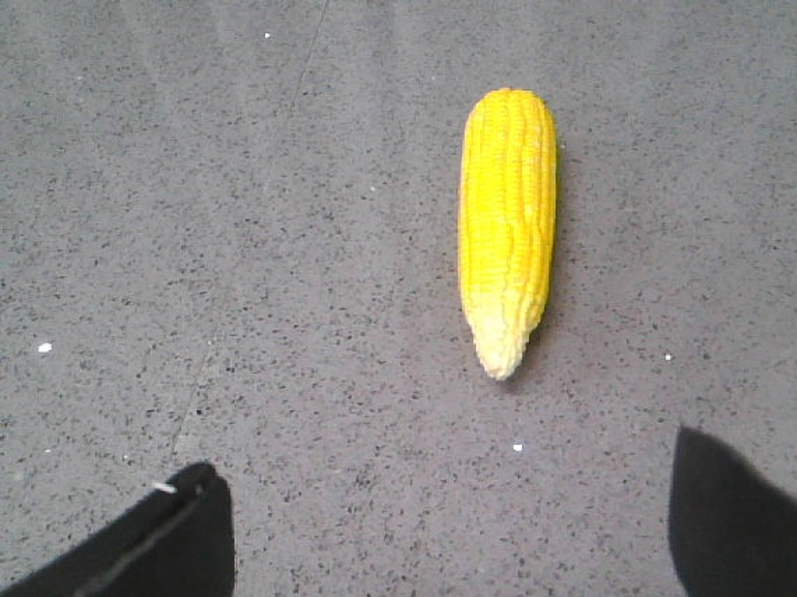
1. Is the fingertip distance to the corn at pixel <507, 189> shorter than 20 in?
yes
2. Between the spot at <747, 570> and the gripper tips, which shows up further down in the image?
the spot at <747, 570>
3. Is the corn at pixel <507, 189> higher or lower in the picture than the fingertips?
higher
